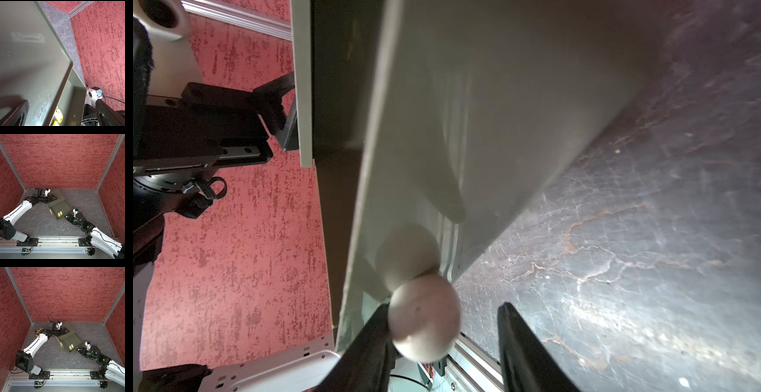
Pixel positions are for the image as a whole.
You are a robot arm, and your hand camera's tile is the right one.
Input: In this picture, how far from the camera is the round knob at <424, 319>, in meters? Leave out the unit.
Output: 0.079
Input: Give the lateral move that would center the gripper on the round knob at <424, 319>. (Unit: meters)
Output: left: 0.007
